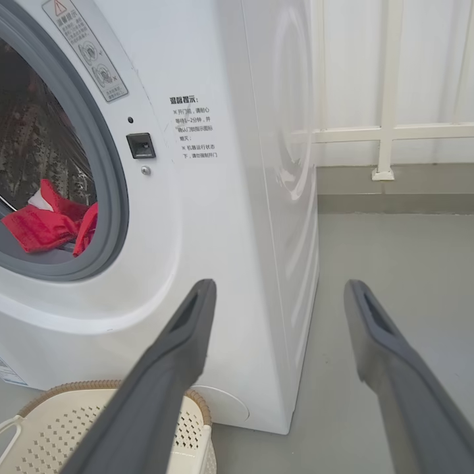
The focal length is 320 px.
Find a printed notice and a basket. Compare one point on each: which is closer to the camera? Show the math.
Printed notice: pixel (192, 114), depth ~ 22.1 cm
Basket: pixel (51, 422), depth ~ 43.6 cm
Compare the depths: 22.1 < 43.6
Answer: printed notice
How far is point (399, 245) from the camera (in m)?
0.78
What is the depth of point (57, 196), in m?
0.43
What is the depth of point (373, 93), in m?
0.81
